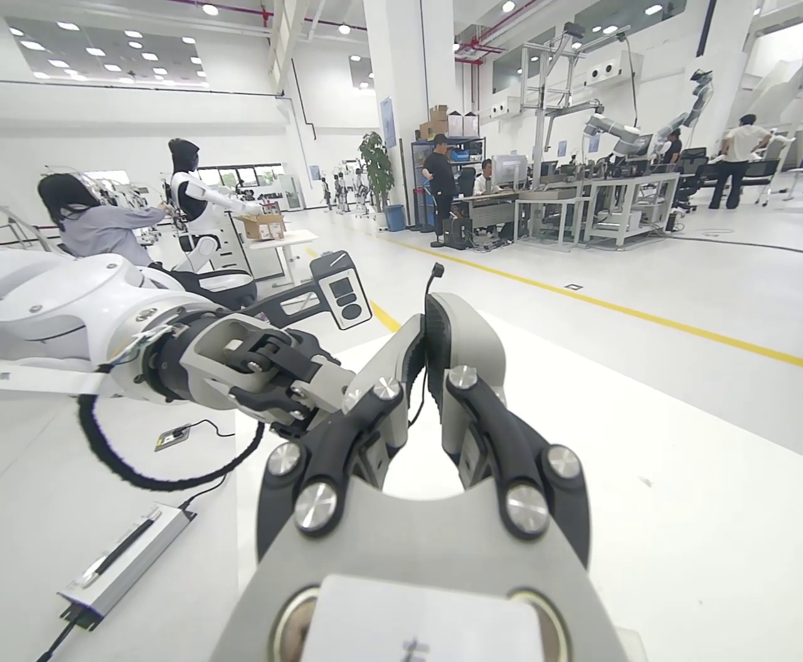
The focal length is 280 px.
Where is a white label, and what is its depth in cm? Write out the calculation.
Location: (364, 619)
Edges: (313, 618), (537, 618)
Span in pixels = 537 - 313 = 224 px
True span ≈ 3.5 cm
Distance = focal length · true span / span in pixels = 280 · 3.5 / 224 = 4.4 cm
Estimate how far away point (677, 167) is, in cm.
365.6
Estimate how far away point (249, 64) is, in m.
5.33
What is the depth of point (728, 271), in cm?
243.6
